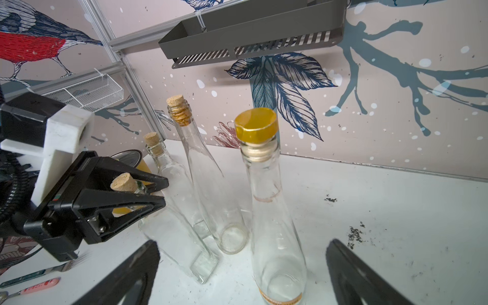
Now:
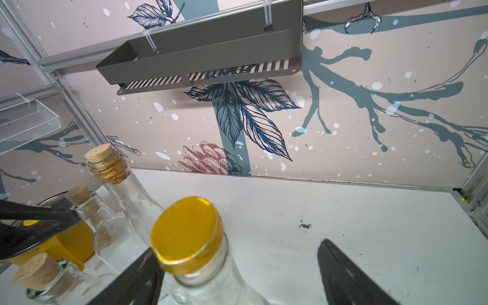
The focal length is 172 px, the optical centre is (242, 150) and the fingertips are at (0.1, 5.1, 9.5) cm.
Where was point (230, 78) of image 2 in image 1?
[272, 51]
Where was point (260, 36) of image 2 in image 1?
[304, 9]
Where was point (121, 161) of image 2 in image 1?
[188, 109]
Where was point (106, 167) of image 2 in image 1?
[179, 111]
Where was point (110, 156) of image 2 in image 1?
[182, 103]
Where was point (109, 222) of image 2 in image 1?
[167, 168]
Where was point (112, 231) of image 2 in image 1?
[168, 175]
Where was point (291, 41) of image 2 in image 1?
[335, 12]
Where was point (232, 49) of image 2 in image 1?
[277, 23]
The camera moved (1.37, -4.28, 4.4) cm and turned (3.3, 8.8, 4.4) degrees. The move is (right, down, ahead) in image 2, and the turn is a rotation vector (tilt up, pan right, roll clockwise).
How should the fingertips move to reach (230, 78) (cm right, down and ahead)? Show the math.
In image 1: (272, 51)
Lens distortion: small, but non-square pixels can throw off triangulation
Depth by eye ~ 30.2 cm
Right of the camera ~ -2.1 cm
Down from the camera ~ -11.9 cm
Offset = (right, down, depth) - fingertips = (-2.1, -11.9, 30.2) - (0.1, 5.1, 9.5) = (-2.2, -17.0, 20.7) cm
Between the fingers? no
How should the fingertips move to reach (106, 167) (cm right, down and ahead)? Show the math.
In image 1: (179, 111)
Lens distortion: small, but non-square pixels can throw off triangulation
Depth by eye ~ 16.3 cm
Right of the camera ~ -13.0 cm
Down from the camera ~ 1.5 cm
Offset = (right, down, depth) - fingertips = (-13.0, 1.5, 16.3) - (0.1, 5.1, 9.5) = (-13.1, -3.6, 6.8) cm
Between the fingers? no
